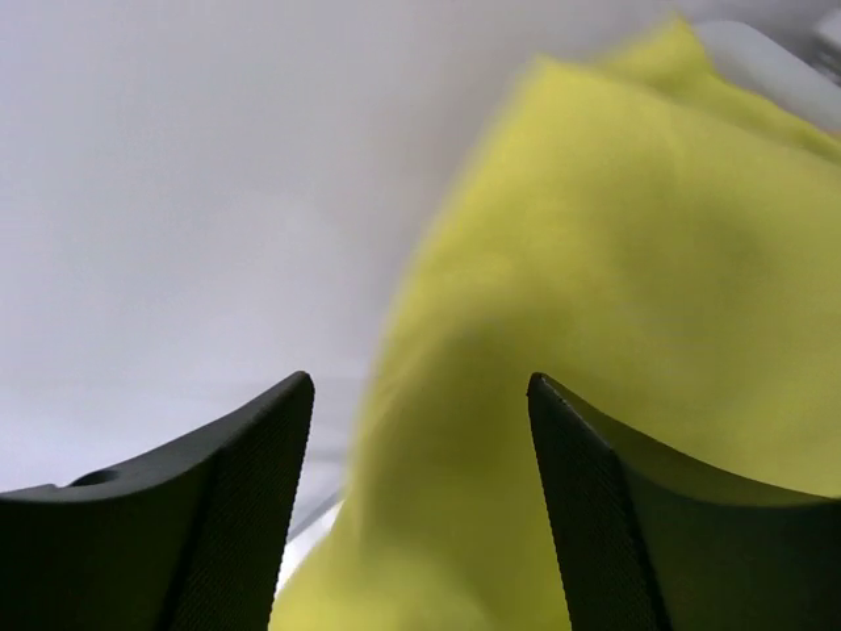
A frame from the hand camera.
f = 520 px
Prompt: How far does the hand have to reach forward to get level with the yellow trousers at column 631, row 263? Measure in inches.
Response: 3.4

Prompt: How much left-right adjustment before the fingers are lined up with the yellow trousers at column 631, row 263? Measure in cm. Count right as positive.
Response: 9.5

